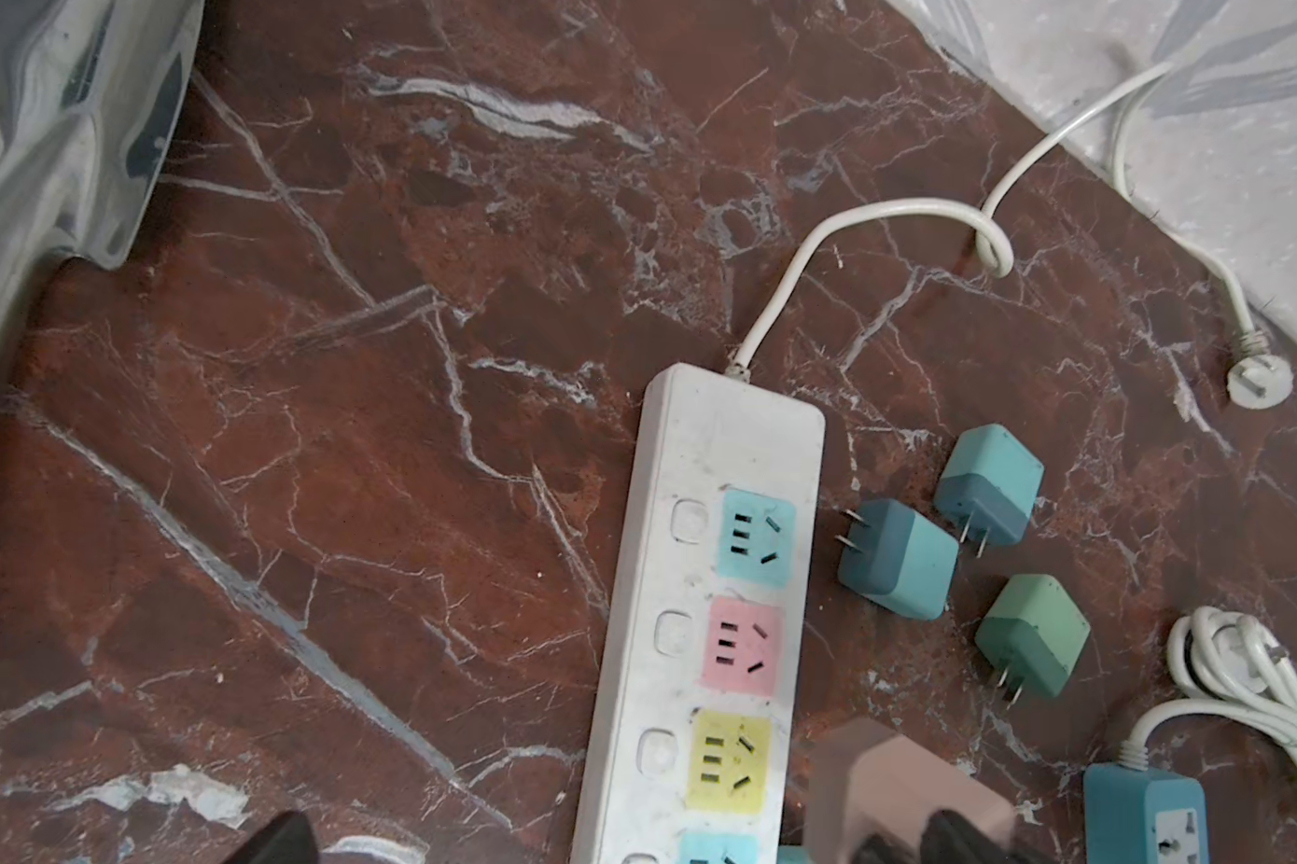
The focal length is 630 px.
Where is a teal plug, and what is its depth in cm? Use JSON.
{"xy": [898, 562], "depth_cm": 29.2}
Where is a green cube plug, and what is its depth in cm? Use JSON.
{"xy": [1035, 628], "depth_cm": 31.7}
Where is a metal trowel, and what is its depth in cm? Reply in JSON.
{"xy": [27, 134], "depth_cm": 20.6}
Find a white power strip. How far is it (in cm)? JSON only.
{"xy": [680, 803], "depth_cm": 24.0}
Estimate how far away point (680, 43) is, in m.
0.314
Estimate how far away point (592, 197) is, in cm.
28.8
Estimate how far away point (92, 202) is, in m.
0.210
